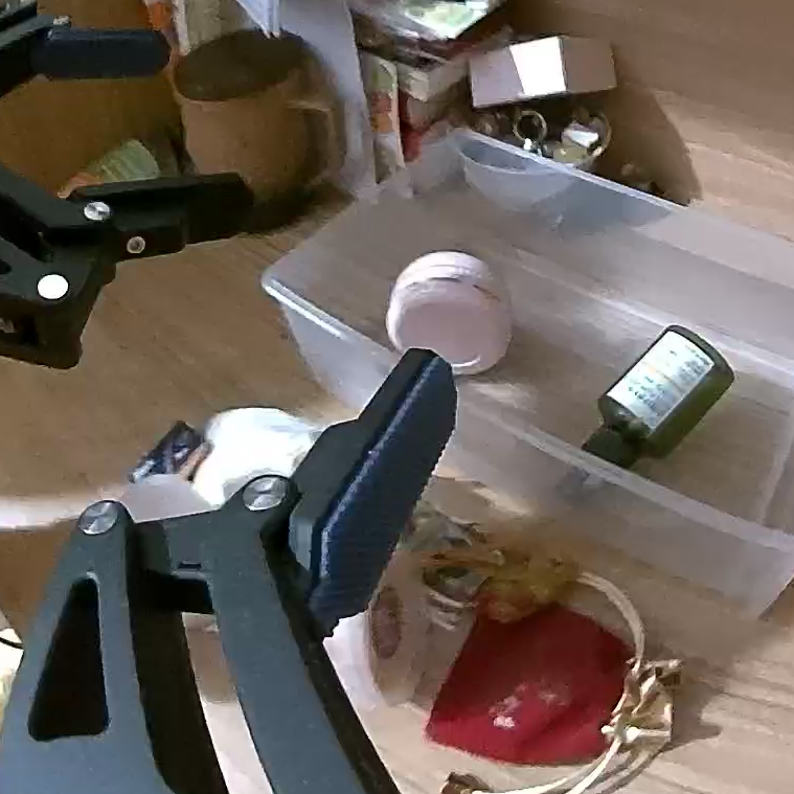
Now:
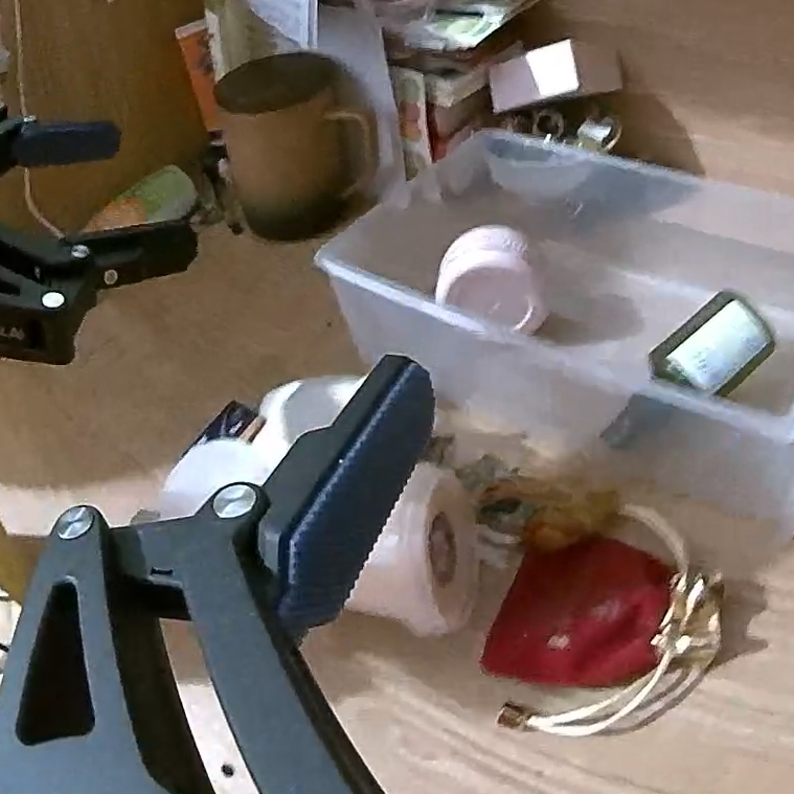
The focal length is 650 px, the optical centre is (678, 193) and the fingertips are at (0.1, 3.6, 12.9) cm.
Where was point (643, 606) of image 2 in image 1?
[594, 693]
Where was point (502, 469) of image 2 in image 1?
[454, 528]
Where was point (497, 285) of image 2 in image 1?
[452, 320]
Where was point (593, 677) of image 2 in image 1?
[539, 757]
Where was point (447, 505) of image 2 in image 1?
[394, 575]
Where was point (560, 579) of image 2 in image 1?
[511, 651]
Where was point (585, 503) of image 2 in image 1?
[540, 572]
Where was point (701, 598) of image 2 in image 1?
[654, 691]
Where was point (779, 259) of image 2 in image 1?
[771, 292]
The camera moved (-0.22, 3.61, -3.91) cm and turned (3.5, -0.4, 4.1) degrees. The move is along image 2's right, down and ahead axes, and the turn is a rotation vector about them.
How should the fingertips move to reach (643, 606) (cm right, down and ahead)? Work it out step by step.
Match in image 1: (594, 693)
Lens distortion: too large to triangulate
Estimated depth ~ 20.5 cm
Right of the camera ~ -1.3 cm
Down from the camera ~ 15.3 cm
From the fingertips = (right, down, depth) - fingertips = (-1.3, 15.3, 20.5) - (0.1, 3.6, 12.9) = (-1.4, 11.7, 7.6) cm
Is that point where the fingertips would close? no
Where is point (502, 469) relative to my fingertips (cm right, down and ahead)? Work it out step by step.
Match in image 1: (454, 528)
Lens distortion: too large to triangulate
Estimated depth ~ 25.9 cm
Right of the camera ~ -7.7 cm
Down from the camera ~ 12.1 cm
From the fingertips = (right, down, depth) - fingertips = (-7.7, 12.1, 25.9) - (0.1, 3.6, 12.9) = (-7.8, 8.5, 13.0) cm
Is that point where the fingertips would close? no
